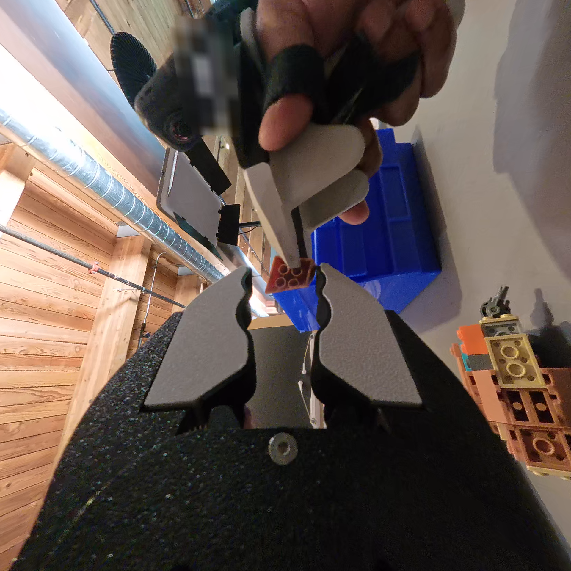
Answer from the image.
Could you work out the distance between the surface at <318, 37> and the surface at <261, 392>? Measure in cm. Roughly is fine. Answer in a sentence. A string stretched from the surface at <318, 37> to the surface at <261, 392> would measure 66 cm.
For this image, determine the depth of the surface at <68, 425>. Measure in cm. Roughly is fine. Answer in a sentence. From the viewpoint of this photo, the surface at <68, 425> is 225 cm away.
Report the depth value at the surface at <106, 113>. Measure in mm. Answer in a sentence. The distance between the lens and the surface at <106, 113> is 1904 mm.
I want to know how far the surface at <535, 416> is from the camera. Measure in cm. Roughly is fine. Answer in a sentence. Along the camera's viewing axis, the surface at <535, 416> is 11 cm out.
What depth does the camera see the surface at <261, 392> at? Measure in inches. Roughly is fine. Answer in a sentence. Along the camera's viewing axis, the surface at <261, 392> is 25 in out.
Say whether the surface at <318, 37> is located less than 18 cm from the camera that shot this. yes
